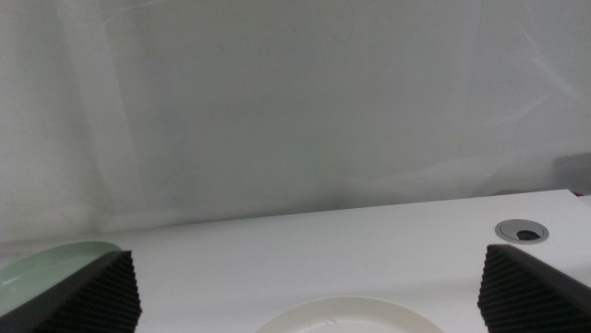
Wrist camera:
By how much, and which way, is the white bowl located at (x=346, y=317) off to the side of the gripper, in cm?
right: 4.2 centimetres
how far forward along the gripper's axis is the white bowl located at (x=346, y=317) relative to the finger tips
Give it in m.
0.219 metres
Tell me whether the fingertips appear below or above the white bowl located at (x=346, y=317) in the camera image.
above
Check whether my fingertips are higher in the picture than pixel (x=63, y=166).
no
